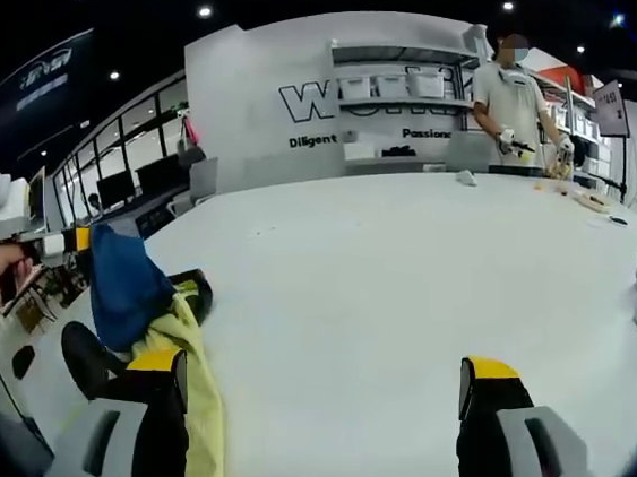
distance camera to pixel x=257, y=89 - 226.3cm
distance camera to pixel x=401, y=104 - 225.0cm
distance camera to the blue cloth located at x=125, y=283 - 20.6cm
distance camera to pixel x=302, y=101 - 234.9cm
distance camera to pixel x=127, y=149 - 300.6cm
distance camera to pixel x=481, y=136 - 170.9cm
